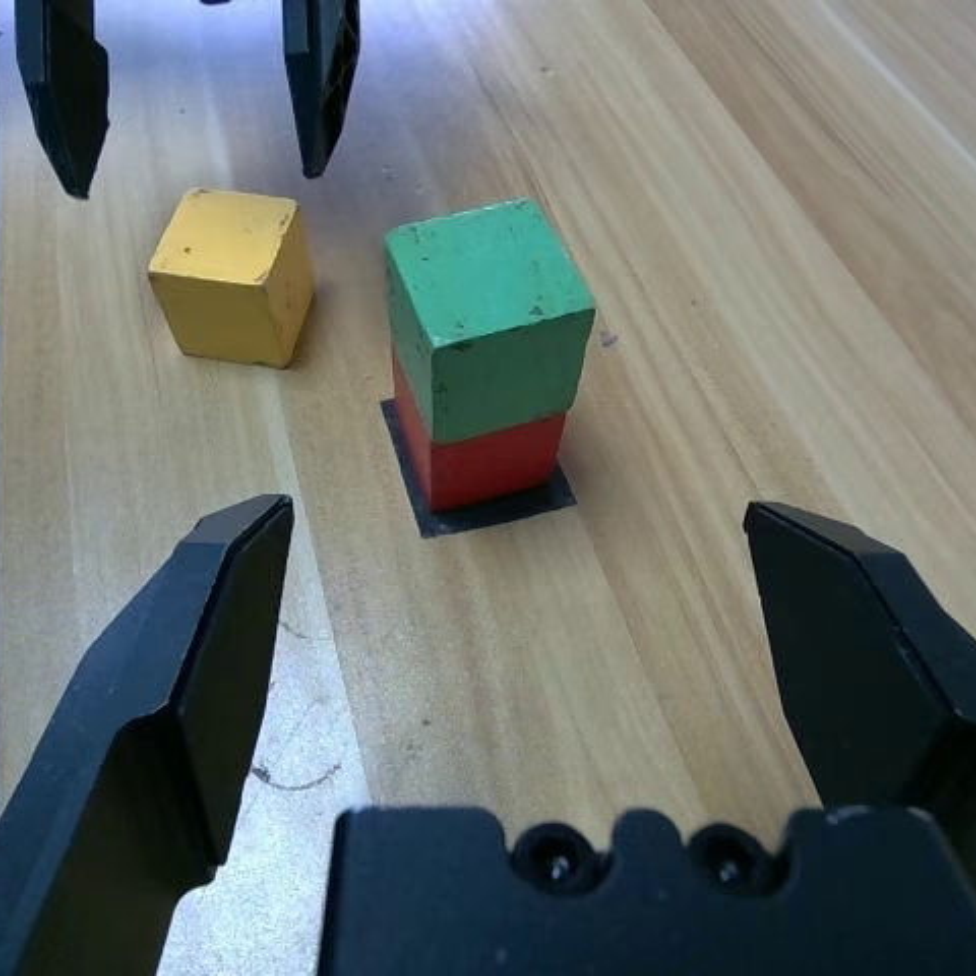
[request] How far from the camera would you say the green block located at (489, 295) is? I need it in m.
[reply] Around 0.184 meters
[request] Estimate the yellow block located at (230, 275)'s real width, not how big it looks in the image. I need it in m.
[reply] Around 0.055 meters
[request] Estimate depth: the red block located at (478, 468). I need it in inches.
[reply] Around 9.0 inches
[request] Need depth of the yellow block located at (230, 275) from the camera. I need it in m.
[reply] Around 0.243 meters
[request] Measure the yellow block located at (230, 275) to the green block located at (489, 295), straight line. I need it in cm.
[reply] Around 9.7 centimeters
